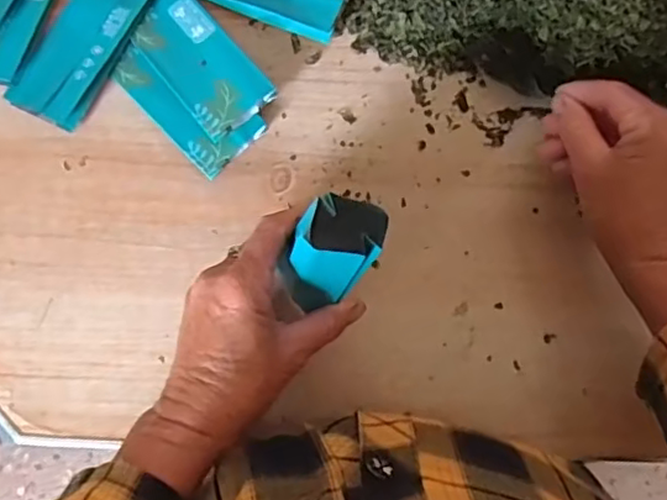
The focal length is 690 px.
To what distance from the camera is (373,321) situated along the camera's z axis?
0.460 metres

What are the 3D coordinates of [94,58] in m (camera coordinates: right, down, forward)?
(-0.167, -0.133, 0.467)

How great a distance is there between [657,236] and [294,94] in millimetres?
250

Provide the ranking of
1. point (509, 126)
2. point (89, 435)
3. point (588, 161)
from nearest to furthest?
point (588, 161), point (89, 435), point (509, 126)

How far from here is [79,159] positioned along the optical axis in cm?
46.7

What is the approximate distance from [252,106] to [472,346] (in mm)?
217

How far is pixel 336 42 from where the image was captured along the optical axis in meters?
0.491

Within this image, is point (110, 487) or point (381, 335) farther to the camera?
point (381, 335)

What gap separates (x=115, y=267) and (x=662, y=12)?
1.225ft

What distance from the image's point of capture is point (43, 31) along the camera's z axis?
0.474 metres

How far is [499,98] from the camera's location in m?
0.486

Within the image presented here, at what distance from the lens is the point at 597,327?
46.4 cm

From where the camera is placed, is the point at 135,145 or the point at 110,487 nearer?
the point at 110,487

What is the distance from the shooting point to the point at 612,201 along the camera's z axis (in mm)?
387

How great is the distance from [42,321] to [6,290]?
0.032m

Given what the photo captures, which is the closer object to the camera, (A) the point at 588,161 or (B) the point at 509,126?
(A) the point at 588,161

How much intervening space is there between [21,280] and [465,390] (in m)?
0.300

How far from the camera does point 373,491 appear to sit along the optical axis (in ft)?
0.971

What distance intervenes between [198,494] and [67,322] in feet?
0.553

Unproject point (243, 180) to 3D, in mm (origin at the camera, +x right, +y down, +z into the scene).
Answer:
(-62, -48, 472)

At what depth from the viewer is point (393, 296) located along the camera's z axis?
0.465 meters

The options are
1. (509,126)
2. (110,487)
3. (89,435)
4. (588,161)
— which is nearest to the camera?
(110,487)

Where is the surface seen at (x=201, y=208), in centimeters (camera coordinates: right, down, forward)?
(-9.0, -2.9, 46.8)
